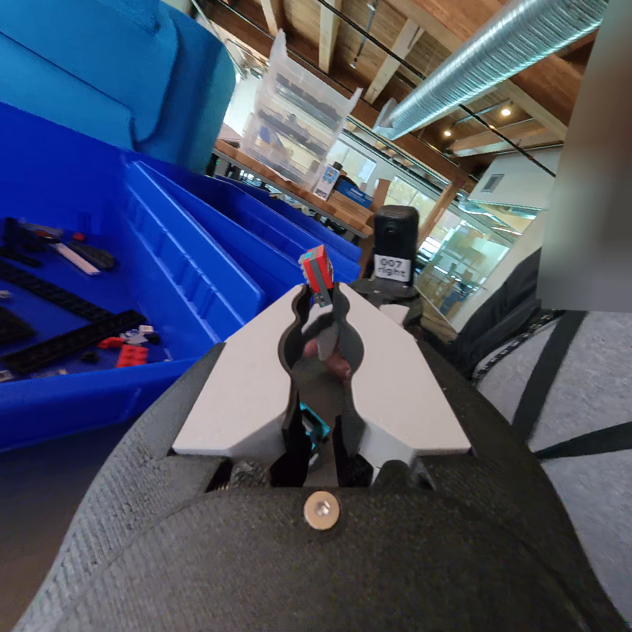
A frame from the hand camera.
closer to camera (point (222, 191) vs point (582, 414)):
Point (582, 414).
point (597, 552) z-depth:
17.5 cm.
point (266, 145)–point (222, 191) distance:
112.9 cm.
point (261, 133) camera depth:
142.4 cm.
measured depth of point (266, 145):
143.9 cm.
